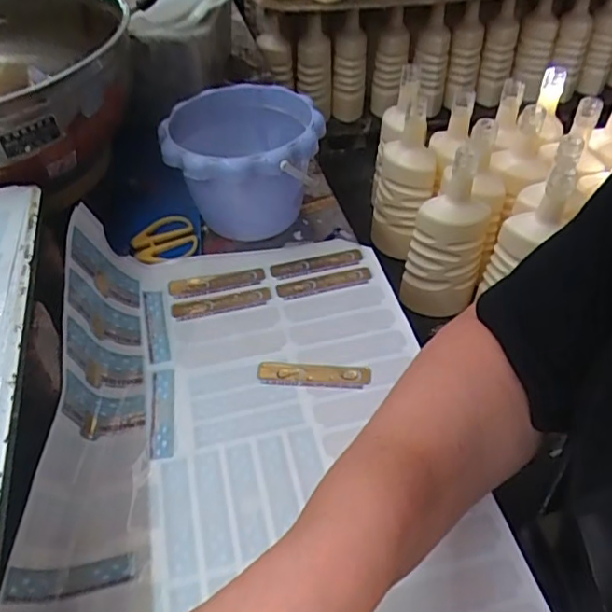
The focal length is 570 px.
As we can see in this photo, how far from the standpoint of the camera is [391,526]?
0.219m

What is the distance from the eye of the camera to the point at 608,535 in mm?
267

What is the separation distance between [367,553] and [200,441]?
25.3 cm

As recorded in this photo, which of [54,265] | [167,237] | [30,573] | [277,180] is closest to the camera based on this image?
[30,573]

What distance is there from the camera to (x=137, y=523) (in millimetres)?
393

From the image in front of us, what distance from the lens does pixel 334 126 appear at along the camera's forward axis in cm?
144.2

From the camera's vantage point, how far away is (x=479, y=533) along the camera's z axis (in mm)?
379

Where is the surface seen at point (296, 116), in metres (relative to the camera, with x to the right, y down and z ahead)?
(-0.010, -0.189, 0.573)

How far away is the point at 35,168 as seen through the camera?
0.454 meters

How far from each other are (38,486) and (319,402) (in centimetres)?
20.6

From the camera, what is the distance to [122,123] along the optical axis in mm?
601

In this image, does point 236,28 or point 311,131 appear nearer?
point 311,131

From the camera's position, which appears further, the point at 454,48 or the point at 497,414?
the point at 454,48

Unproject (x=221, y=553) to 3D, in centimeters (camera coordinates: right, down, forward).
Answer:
(-5.5, 16.1, 37.5)

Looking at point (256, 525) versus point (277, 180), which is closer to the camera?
point (256, 525)

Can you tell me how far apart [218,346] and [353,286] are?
5.46 inches

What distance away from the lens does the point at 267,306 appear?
1.742ft

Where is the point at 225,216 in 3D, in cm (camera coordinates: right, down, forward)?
(-7.9, -8.7, 56.0)

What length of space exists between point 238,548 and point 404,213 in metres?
0.648

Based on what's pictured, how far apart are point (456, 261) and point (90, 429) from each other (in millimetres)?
543

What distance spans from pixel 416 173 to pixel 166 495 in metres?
0.620

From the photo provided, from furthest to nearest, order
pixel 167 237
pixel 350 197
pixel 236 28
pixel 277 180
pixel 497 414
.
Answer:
pixel 350 197 > pixel 236 28 > pixel 167 237 > pixel 277 180 > pixel 497 414

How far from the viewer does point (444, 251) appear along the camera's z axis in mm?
783
